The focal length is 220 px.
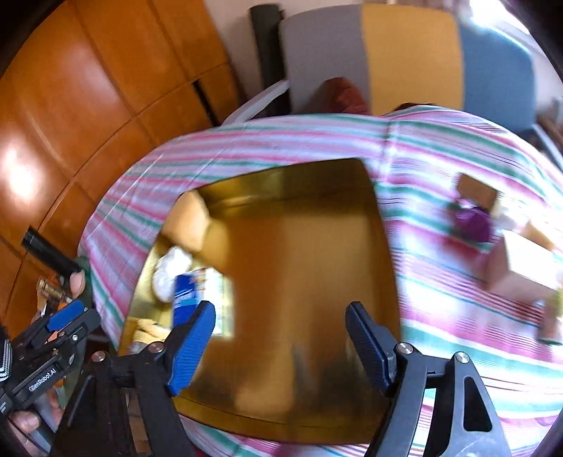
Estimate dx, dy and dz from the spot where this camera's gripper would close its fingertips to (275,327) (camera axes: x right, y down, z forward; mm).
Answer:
(-5, 45, 74)

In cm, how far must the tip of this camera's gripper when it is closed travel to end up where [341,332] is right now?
8.8

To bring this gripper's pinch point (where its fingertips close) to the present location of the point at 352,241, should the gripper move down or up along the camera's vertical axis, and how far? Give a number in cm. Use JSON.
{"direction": "up", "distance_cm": 4.1}

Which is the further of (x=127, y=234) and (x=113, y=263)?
(x=127, y=234)

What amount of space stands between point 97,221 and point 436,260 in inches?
33.49

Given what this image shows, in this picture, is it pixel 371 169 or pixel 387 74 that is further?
pixel 387 74

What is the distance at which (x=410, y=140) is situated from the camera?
0.300m

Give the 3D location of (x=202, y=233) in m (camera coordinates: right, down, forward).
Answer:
(-0.109, -0.016, 0.291)

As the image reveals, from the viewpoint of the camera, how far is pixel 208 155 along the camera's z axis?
0.473m

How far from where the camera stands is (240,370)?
18.7cm

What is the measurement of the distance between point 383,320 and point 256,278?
0.142 metres

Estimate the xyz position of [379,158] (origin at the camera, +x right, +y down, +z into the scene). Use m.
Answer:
(0.160, -0.140, 0.300)

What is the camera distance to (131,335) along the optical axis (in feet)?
0.640

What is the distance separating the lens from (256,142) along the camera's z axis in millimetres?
429

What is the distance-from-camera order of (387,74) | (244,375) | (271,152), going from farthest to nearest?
1. (387,74)
2. (271,152)
3. (244,375)

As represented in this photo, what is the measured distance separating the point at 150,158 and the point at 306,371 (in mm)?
822

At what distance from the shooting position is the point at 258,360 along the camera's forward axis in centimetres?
18.9

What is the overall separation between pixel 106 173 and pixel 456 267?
1104mm

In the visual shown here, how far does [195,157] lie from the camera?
0.492 m

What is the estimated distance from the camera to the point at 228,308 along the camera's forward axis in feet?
0.757

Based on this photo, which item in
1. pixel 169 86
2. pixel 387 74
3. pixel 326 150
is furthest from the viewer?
pixel 169 86

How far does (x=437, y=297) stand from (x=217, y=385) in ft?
0.787

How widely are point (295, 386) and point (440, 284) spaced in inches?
6.84

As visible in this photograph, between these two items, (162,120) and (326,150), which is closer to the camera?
(326,150)

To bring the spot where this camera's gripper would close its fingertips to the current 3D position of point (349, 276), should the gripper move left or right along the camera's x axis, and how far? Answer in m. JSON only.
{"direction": "right", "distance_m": 0.070}

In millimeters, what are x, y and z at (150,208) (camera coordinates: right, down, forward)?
(-294, -83, 424)

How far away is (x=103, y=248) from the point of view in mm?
412
